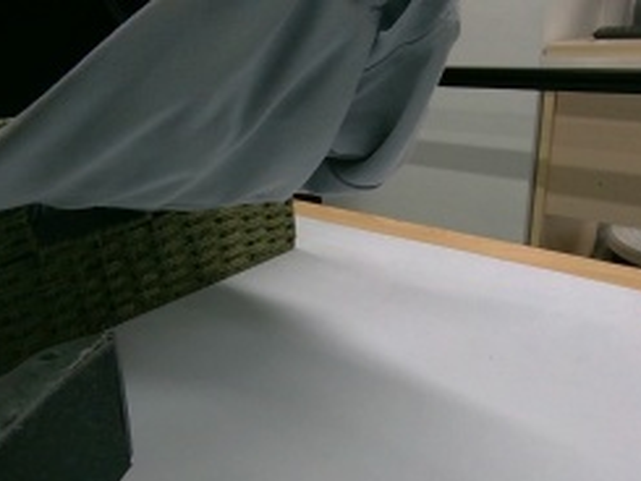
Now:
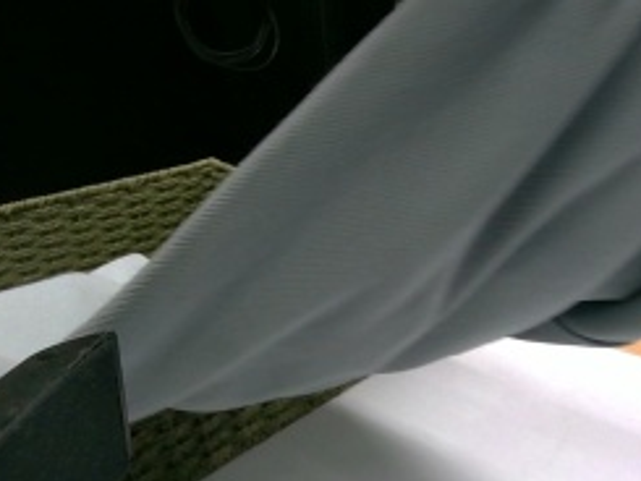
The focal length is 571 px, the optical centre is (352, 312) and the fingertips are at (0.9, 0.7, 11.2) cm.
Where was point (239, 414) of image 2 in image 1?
[139, 278]
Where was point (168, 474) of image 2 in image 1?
[80, 318]
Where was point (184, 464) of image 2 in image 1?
[94, 312]
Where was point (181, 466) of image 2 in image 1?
[92, 313]
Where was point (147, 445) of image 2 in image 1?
[64, 289]
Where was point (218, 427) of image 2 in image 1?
[122, 286]
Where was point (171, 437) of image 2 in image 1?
[83, 288]
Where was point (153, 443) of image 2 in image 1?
[68, 287]
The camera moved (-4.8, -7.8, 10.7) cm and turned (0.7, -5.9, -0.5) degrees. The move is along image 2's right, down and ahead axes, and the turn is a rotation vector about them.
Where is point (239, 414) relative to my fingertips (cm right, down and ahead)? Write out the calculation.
Same point in image 1: (139, 278)
Lens distortion: small
Corrected for the turn = (139, 278) rotated by (-0.7, 5.9, 0.5) degrees = (204, 284)
Disparity in y = 284 - 414 = -130 px
Pixels from centre = 284 - 312 = -28 px
Depth = (focal length * move down - pixels from centre * move ahead) / disparity = (571 * (-7.8) - (-28) * 10.7) / (-130) = (-4453.8 - (-299.6)) / (-130) = -4154.2 / (-130) = 32.0 cm
Right of the camera = (x - centre x) * depth / focal length = (239 - 352) * 32.0 / 571 = -6.3 cm
Down from the camera = (y - centre y) * depth / focal length = (414 - 312) * 32.0 / 571 = 5.7 cm
Offset = (right, down, depth) - fingertips = (-6.3, 5.7, 32.0) - (0.9, 0.7, 11.2) = (-7.2, 5.0, 20.8) cm
Between the fingers? no
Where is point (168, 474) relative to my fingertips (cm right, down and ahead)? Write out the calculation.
Same point in image 1: (80, 318)
Lens distortion: small
Corrected for the turn = (80, 318) rotated by (-0.7, 5.9, 0.5) degrees = (149, 323)
Disparity in y = 323 - 474 = -151 px
Pixels from centre = 323 - 312 = 11 px
Depth = (focal length * move down - pixels from centre * move ahead) / disparity = (571 * (-7.8) - 11 * 10.7) / (-151) = (-4453.8 - 117.7) / (-151) = -4571.5 / (-151) = 30.3 cm
Right of the camera = (x - centre x) * depth / focal length = (168 - 352) * 30.3 / 571 = -9.8 cm
Down from the camera = (y - centre y) * depth / focal length = (474 - 312) * 30.3 / 571 = 8.6 cm
Offset = (right, down, depth) - fingertips = (-9.8, 8.6, 30.3) - (0.9, 0.7, 11.2) = (-10.7, 7.9, 19.1) cm
Between the fingers? no
